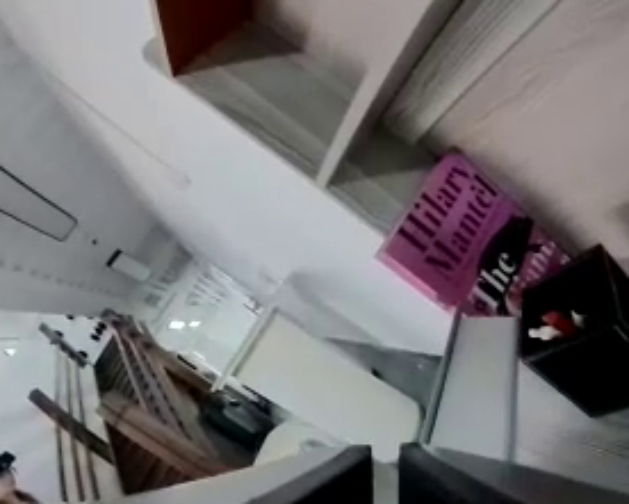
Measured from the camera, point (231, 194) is 119.9 cm away.
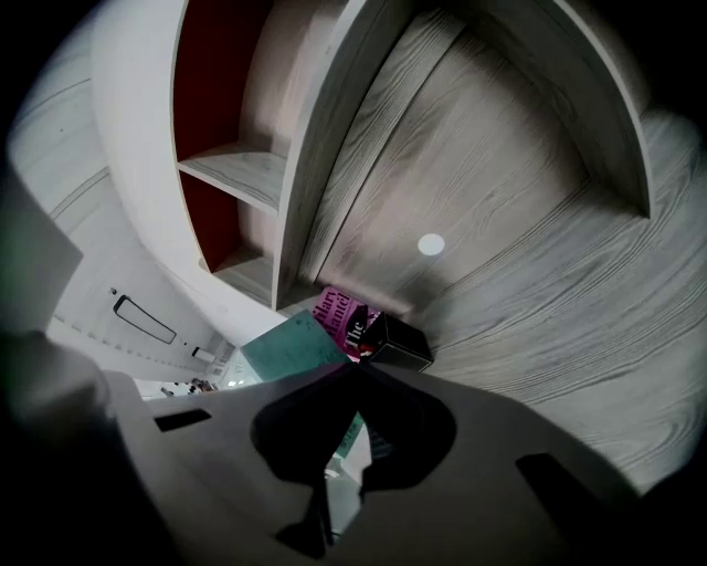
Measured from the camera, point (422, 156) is 18.9 cm away.
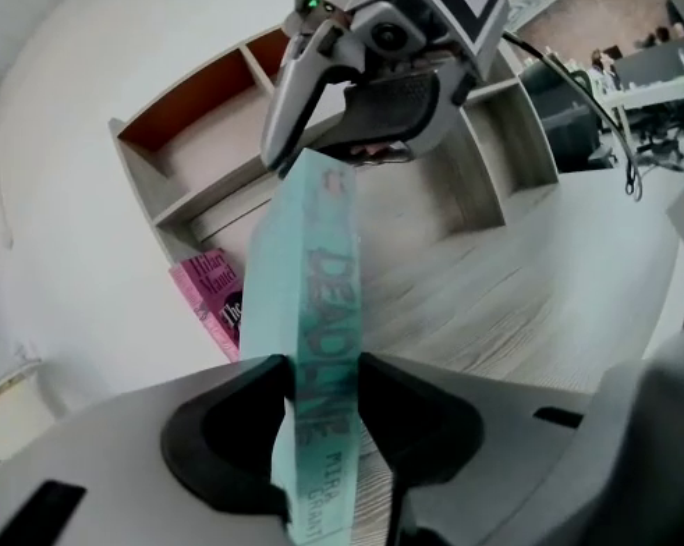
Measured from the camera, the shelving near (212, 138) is 36.7 cm away.
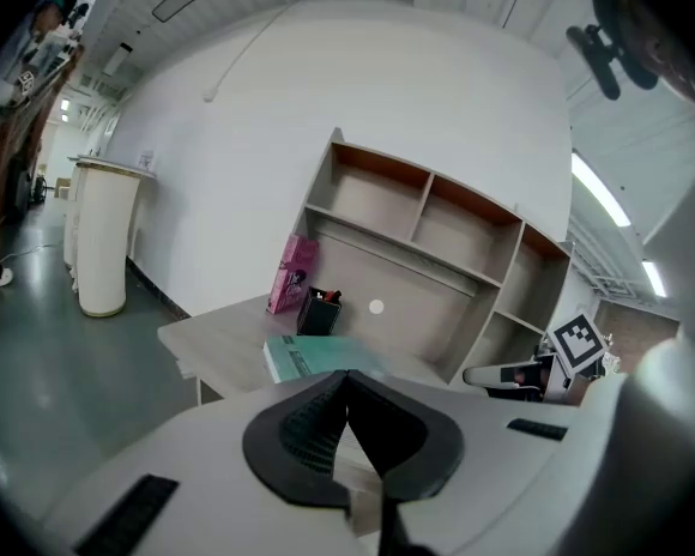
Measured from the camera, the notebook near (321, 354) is 37.4 cm away.
